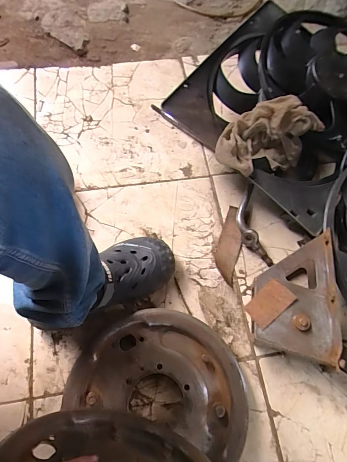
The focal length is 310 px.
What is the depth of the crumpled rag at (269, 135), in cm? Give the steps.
Endpoints: (296, 96), (227, 168)
Real span ≈ 21.2 cm
Apparent span = √((296 − 227)² + (168 − 96)²) = 100 px
Distance = focal length × real span / apparent span = 310 × 21.2 / 100 = 65.7 cm
